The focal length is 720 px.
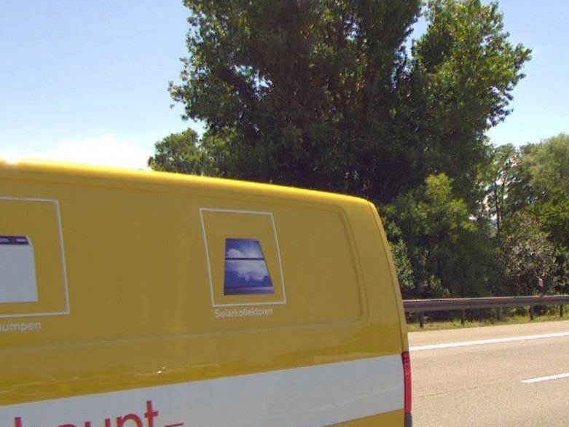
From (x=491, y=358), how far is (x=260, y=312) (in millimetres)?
10157

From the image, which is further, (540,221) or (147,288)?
(540,221)

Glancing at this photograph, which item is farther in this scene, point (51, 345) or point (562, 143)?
point (562, 143)

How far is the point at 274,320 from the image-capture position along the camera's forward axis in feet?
10.5

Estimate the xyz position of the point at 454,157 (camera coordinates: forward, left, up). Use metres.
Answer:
(29.53, -6.86, 2.15)

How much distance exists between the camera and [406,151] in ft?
94.7

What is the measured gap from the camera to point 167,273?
2.92 meters

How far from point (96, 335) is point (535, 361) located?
11.0 metres

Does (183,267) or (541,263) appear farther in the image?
(541,263)

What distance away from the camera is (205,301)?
2.97 meters

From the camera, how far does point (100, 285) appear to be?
2690 millimetres

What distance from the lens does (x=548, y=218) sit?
3347 centimetres

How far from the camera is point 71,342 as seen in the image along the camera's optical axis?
2524 mm

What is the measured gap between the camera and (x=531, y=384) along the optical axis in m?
9.54

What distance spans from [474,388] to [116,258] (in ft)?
24.5

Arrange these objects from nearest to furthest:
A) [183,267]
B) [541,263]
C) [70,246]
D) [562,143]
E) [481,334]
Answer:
[70,246]
[183,267]
[481,334]
[541,263]
[562,143]

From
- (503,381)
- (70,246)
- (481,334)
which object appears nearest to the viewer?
(70,246)

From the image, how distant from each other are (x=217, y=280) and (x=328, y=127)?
2627cm

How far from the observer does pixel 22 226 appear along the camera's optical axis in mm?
2545

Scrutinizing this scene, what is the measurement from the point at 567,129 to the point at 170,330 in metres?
65.2

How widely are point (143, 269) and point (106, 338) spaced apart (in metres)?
0.33

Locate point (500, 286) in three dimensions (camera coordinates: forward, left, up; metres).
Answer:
(27.13, -8.09, -2.64)

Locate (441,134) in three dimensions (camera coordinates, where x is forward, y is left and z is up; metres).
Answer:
(29.81, -6.35, 3.05)
